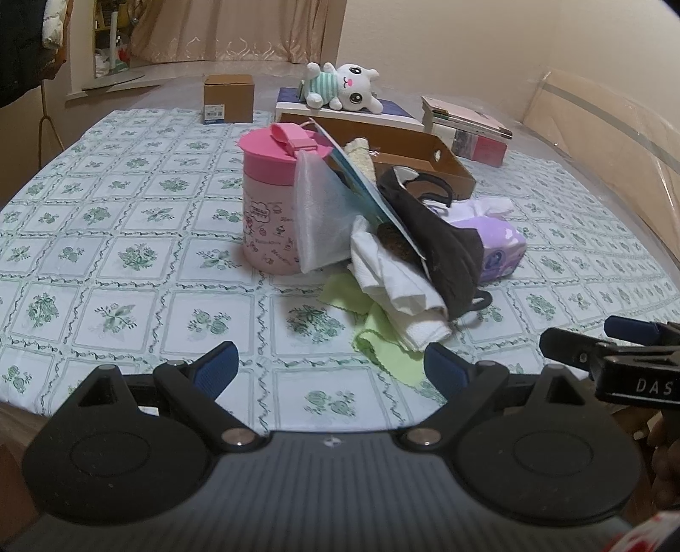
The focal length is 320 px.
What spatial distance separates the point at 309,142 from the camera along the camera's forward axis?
258 mm

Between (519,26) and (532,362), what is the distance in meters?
1.922

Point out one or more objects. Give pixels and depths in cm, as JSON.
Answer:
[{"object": "green cloth", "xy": [383, 344], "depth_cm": 28.1}, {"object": "floral tablecloth", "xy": [128, 238], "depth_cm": 33.3}, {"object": "black face mask", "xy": [442, 251], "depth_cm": 26.7}, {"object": "white plush bunny", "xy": [349, 87], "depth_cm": 63.5}, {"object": "small brown box", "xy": [228, 99], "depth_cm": 64.1}, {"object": "pink lidded bottle", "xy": [272, 200], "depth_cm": 28.2}]

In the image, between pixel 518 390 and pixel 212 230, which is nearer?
pixel 518 390

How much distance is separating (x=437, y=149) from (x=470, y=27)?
4.215ft

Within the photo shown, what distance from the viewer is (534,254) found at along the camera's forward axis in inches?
17.80

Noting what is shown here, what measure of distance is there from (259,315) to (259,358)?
0.048 metres

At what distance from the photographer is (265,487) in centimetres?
4.5

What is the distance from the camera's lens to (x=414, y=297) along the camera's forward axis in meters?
0.261

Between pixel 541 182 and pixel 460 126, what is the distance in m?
0.301

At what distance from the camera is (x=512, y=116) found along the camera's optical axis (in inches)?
61.72

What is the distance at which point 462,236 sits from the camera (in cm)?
25.8

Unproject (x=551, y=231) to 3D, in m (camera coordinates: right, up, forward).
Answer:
(0.441, 0.075, 0.522)

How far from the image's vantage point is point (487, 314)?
1.092 ft

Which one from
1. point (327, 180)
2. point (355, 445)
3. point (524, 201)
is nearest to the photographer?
point (355, 445)

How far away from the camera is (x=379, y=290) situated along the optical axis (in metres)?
0.272

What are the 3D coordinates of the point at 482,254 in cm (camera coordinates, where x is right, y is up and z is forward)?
(13.7, 1.2, 26.4)

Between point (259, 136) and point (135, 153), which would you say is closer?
point (259, 136)
